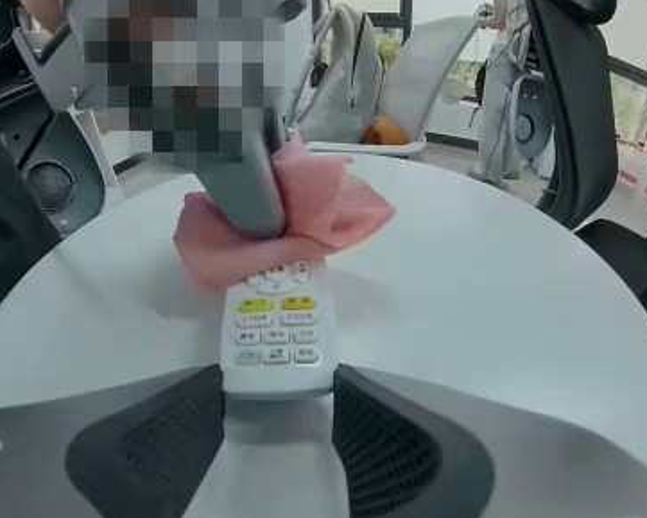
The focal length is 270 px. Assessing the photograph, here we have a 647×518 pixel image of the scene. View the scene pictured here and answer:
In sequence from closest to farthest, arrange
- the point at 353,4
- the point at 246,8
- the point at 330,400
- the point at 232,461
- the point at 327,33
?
the point at 246,8 → the point at 232,461 → the point at 330,400 → the point at 327,33 → the point at 353,4

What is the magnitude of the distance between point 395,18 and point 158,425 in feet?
9.939

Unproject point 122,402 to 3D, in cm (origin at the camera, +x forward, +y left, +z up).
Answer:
(6.3, 5.8, -4.5)

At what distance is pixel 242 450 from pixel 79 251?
212mm

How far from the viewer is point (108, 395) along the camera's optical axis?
0.063m

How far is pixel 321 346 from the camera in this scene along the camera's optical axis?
115 mm

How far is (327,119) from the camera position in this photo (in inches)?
24.72

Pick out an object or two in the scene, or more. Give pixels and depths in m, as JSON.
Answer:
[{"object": "keypad", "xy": [278, 323], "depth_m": 0.118}, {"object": "cloth", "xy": [291, 214], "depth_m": 0.131}]

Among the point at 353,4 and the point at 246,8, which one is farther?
the point at 353,4

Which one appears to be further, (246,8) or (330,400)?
(330,400)

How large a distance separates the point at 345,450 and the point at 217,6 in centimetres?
17.2

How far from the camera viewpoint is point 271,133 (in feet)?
0.457

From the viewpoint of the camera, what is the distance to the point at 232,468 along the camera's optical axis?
0.092 m

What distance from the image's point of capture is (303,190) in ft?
0.409

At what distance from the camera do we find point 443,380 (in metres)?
0.125

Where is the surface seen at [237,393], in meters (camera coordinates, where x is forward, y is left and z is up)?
(0.103, 0.034, -0.057)

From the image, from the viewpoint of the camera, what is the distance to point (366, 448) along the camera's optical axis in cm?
8.7

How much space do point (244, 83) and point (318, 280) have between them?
0.092 meters
